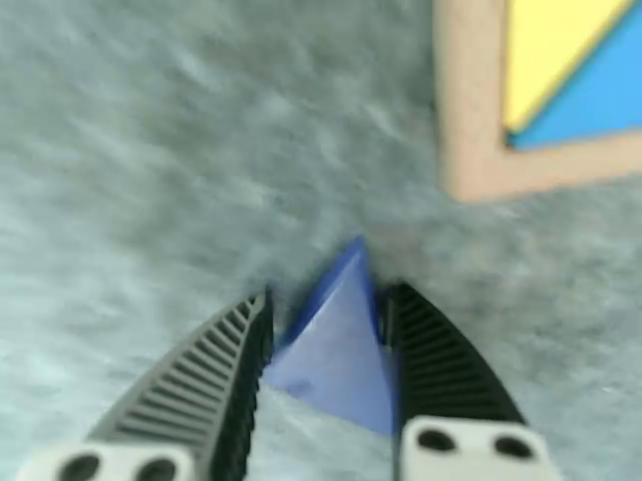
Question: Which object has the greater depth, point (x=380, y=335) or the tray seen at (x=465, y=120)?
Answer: point (x=380, y=335)

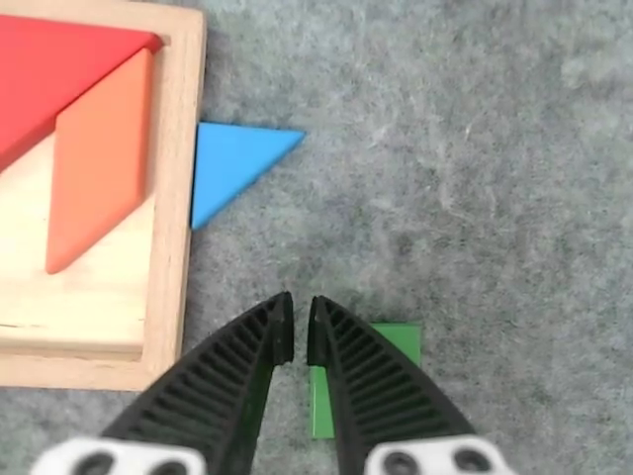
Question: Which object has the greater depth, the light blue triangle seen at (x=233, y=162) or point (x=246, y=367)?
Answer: the light blue triangle seen at (x=233, y=162)

